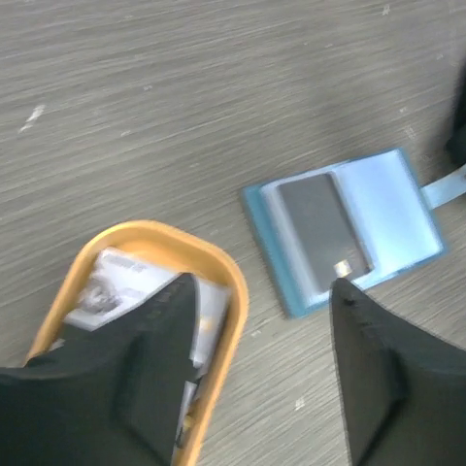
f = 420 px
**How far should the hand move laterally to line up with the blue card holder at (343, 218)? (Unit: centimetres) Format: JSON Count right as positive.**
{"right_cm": 6.0}

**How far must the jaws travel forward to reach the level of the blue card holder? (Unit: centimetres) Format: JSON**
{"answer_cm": 13.9}

